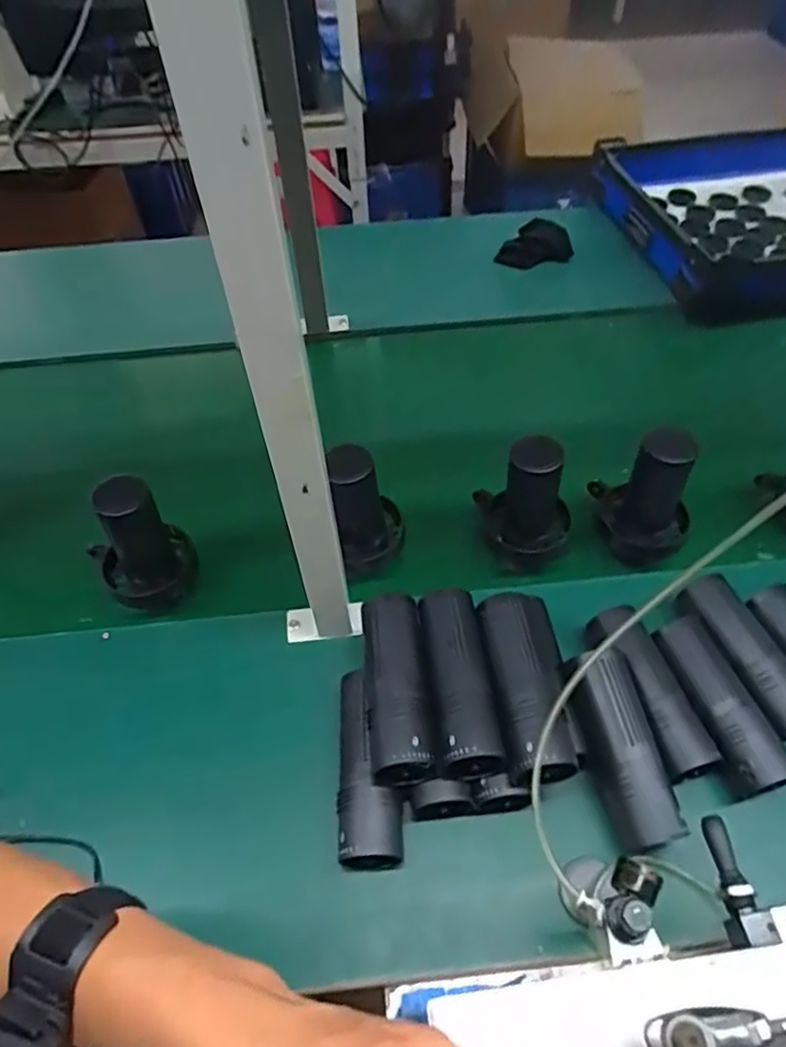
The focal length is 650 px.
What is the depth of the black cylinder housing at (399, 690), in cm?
58.1
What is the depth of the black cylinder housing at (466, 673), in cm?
57.8
